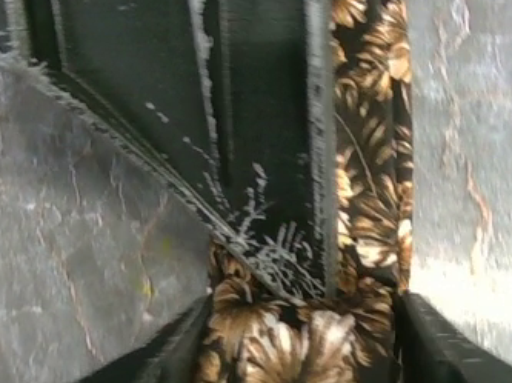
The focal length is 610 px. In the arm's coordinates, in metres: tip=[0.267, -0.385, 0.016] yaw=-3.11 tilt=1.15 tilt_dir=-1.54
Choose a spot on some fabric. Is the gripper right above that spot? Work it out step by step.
Fabric: at (295, 377)
Where the gripper would land: (309, 309)
Error right in the image ~ -0.003 m
Error up in the image ~ -0.017 m
Image right, in the arm's axes = (cos(yaw), sin(yaw)) = (cos(-3.11), sin(-3.11)) = (-1.000, -0.032)
Image up, in the arm's axes = (-sin(yaw), cos(yaw)) = (0.032, -1.000)
Move = error right * image right + error up * image up = -0.003 * (-1.000, -0.032) + (-0.017) * (0.032, -1.000) = (0.002, 0.017) m
Goal = tip + move = (0.267, -0.385) + (0.002, 0.017) = (0.269, -0.368) m
Length of the move = sqrt(0.002**2 + 0.017**2) = 0.017 m
Lined up (within 0.02 m)? 0.017 < 0.02, so yes
